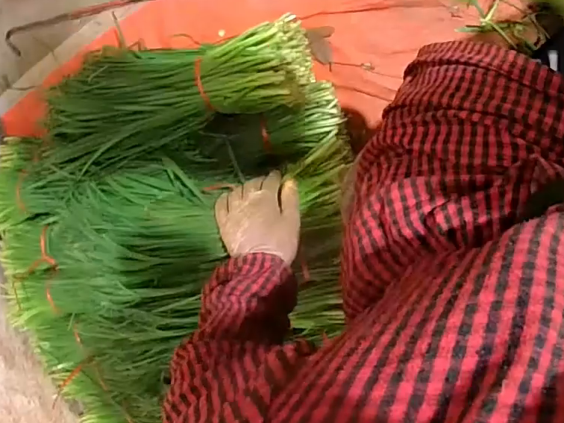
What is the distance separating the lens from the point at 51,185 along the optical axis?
68.5cm

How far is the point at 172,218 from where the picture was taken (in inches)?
24.12

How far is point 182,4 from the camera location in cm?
71.7

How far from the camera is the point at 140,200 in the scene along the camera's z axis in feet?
2.106

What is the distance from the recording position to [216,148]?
0.679 metres

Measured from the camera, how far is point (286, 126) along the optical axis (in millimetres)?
663

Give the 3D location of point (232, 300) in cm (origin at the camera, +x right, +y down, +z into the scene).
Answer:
(-4.9, 8.8, 45.0)

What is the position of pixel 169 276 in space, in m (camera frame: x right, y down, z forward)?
(-0.153, 0.088, 0.607)

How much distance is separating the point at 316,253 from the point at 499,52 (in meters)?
0.352

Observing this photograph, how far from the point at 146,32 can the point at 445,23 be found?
1.662 feet

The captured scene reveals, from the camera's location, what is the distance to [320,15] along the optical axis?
26.33 inches

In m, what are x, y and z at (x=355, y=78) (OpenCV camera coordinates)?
(0.114, -0.210, 0.695)

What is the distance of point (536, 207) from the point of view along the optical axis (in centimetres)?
27.6

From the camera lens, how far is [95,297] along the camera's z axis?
2.109 ft
